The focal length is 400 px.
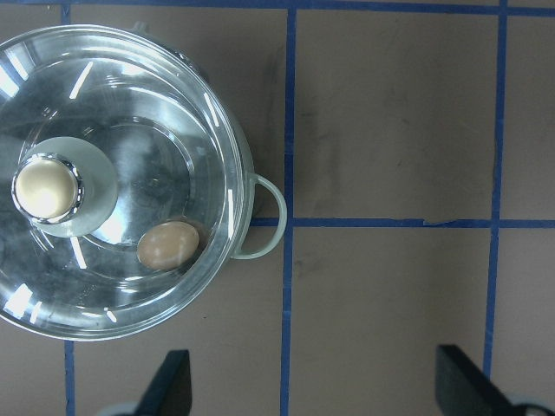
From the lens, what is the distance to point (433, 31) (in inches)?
17.28

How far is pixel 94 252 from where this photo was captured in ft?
1.235

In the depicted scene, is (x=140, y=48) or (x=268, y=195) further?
(x=268, y=195)

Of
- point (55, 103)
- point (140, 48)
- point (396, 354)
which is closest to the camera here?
point (140, 48)

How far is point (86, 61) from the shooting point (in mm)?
324

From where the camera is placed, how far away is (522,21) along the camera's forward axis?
442 mm

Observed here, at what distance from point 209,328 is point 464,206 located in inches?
12.55

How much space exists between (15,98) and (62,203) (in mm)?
151

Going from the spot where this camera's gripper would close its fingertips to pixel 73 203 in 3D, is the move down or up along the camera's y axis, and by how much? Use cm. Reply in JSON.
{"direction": "up", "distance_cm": 6.1}

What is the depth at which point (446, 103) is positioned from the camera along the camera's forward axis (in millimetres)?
445

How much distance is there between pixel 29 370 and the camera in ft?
1.465

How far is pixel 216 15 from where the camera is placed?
0.430 meters

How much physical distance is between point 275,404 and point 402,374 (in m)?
0.151

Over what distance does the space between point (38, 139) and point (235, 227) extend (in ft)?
0.690

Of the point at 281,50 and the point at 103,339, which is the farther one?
the point at 281,50

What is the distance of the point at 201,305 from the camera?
1.473 ft

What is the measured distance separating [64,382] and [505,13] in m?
0.641

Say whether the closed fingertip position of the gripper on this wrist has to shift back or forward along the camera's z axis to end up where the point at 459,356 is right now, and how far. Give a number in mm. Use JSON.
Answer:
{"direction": "back", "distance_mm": 23}

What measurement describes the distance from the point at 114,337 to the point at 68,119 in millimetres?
203

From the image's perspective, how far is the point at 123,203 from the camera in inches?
15.39

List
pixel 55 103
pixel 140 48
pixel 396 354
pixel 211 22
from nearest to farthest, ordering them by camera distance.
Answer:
pixel 140 48
pixel 55 103
pixel 211 22
pixel 396 354

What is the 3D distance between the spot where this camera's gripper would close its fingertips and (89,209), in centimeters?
18.1

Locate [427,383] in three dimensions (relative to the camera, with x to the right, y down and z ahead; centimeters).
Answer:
(16.8, 20.8, 46.5)

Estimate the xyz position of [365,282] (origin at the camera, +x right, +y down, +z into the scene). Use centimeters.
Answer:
(9.4, 8.7, 45.5)

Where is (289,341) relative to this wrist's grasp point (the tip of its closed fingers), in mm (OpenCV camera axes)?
(-4, 94, 296)

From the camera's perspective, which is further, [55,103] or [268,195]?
[268,195]

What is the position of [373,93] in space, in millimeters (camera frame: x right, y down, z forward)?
(99, -123, 441)
